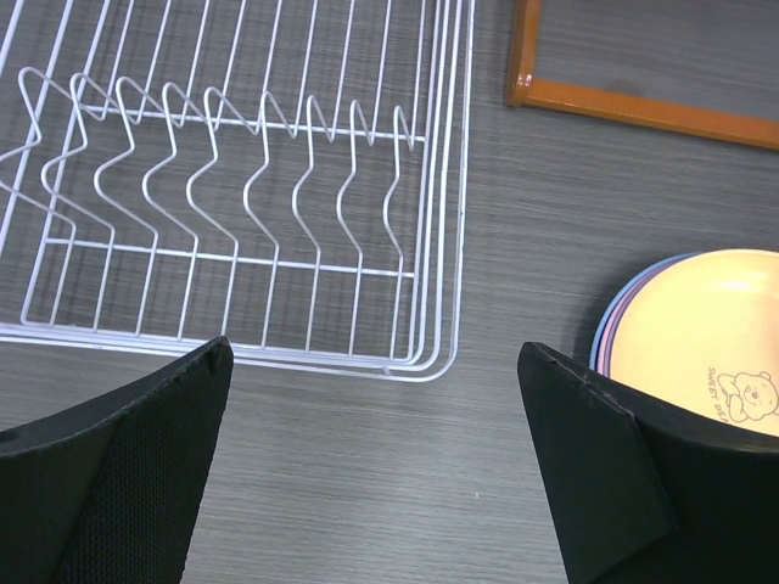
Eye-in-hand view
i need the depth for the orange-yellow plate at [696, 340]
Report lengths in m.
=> 0.353
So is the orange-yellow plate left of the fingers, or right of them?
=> right
